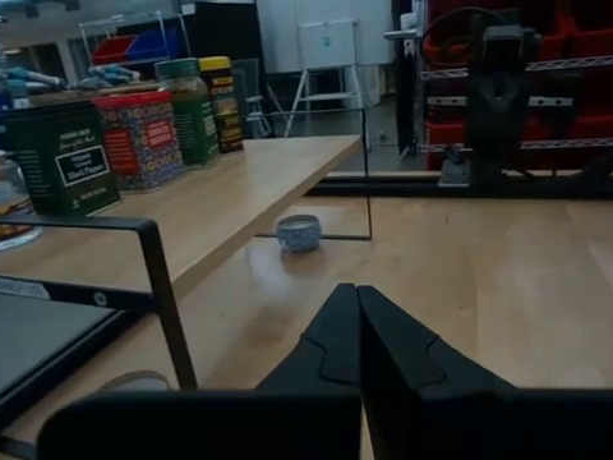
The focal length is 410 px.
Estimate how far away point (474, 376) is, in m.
0.061
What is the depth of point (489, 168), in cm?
68.8
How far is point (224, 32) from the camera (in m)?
3.807
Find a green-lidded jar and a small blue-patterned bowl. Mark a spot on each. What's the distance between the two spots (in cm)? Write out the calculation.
Green-lidded jar: pixel (179, 72), depth ≈ 40.2 cm
Small blue-patterned bowl: pixel (298, 228), depth ≈ 56.9 cm
Gap across the image ≈ 18.4 cm
Depth gap = 56.9 − 40.2 = 16.7 cm
Distance = √(gap across the image² + depth gap²) = √(18.4² + 16.7²) = 24.8 cm
